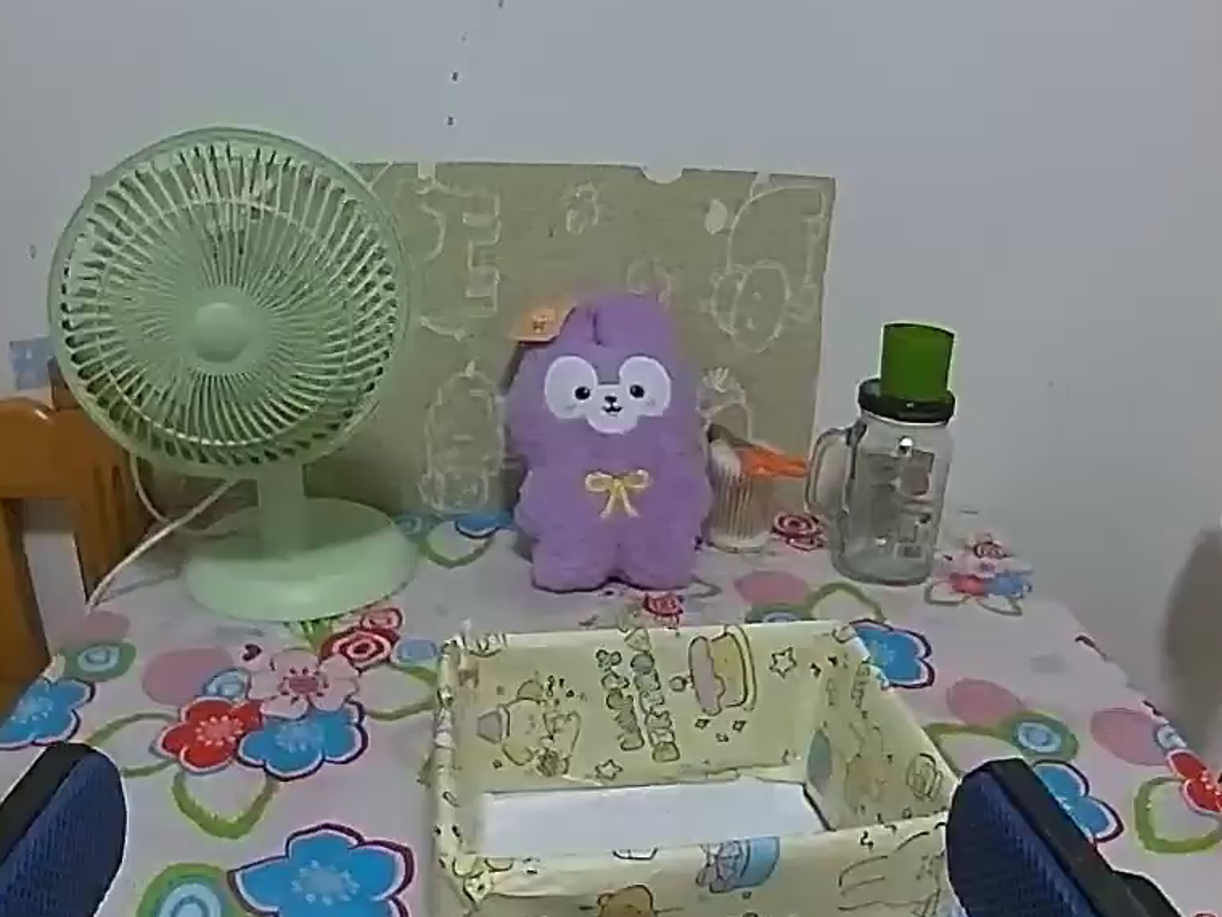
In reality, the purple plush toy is 13 centimeters wide.
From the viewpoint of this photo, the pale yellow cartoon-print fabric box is 47 centimeters away.
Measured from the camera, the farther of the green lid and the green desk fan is the green lid.
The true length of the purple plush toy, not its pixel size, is 21 centimeters.
